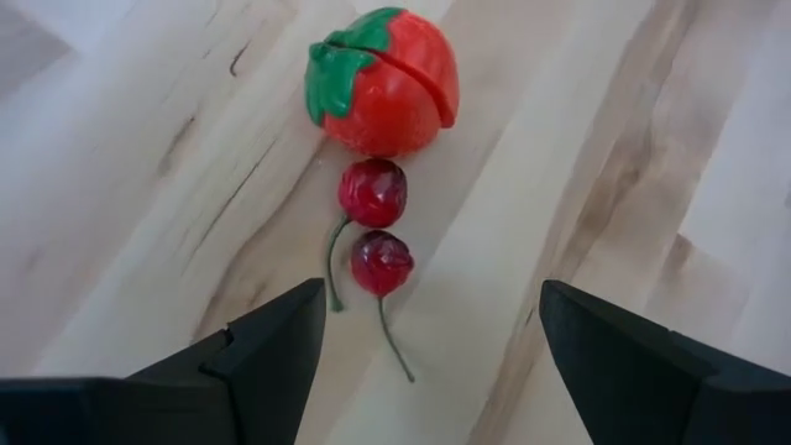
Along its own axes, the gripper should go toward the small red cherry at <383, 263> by 0.015 meters to the left and 0.002 meters up.
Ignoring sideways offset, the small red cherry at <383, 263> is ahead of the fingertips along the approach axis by 0.017 meters.
